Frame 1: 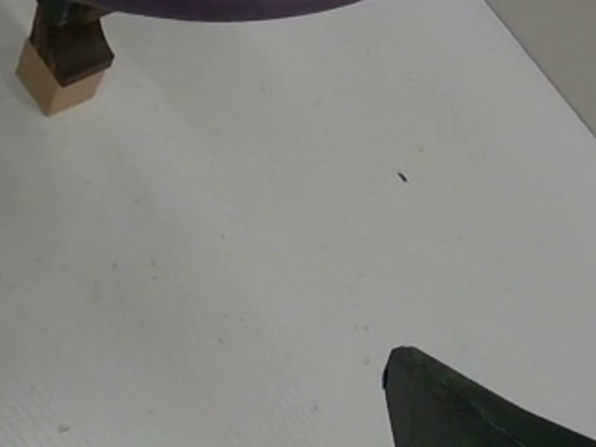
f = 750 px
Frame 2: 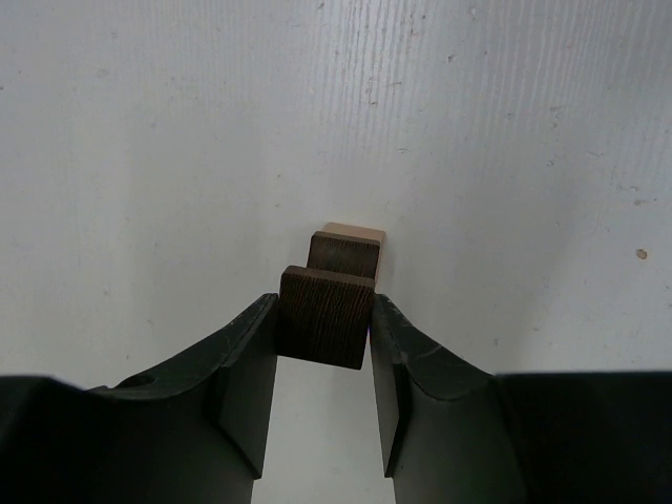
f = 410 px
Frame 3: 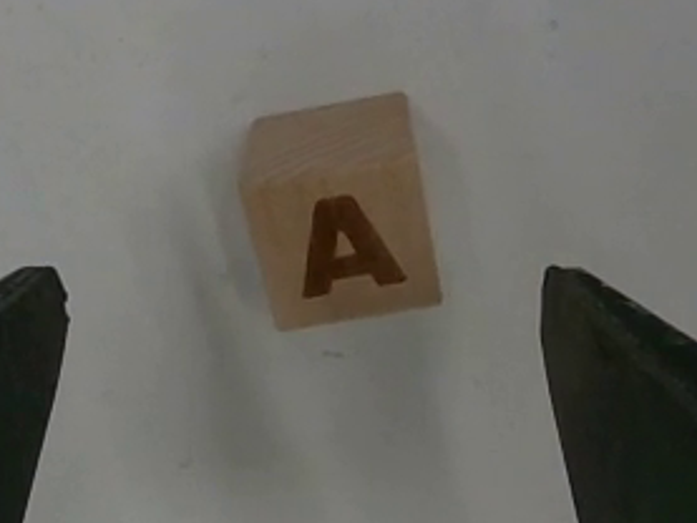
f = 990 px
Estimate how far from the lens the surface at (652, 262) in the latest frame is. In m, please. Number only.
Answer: 0.200
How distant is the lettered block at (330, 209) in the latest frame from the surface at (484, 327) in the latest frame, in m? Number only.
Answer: 0.068
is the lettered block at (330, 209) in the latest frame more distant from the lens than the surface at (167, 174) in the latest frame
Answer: Nope
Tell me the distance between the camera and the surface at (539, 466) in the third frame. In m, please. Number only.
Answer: 0.228
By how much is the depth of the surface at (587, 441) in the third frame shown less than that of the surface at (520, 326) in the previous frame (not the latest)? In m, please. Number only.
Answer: 0.082
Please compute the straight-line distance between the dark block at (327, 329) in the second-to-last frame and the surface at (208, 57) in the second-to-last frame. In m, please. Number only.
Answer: 0.153
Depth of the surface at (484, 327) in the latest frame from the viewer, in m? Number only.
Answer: 0.208
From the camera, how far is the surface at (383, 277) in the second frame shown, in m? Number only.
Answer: 0.217
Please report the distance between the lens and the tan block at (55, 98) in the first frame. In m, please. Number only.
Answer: 0.355
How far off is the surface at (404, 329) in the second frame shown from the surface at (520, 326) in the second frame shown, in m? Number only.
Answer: 0.130
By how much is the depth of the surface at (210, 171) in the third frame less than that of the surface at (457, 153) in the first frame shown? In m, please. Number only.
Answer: 0.321
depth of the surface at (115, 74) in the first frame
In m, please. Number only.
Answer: 0.399
